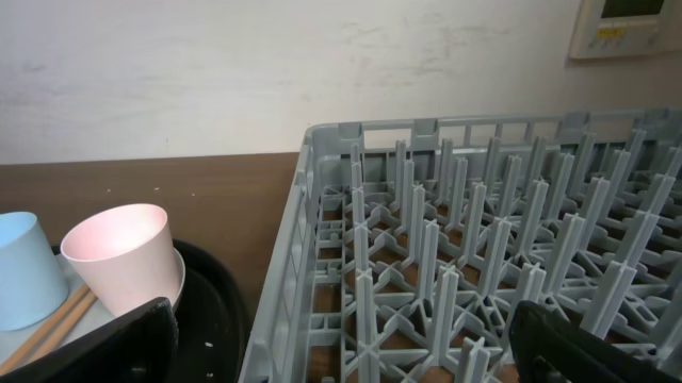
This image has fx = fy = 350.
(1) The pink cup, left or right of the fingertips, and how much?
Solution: It's 6.4 in left.
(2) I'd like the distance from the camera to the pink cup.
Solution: The camera is 10.2 in from the pink cup.
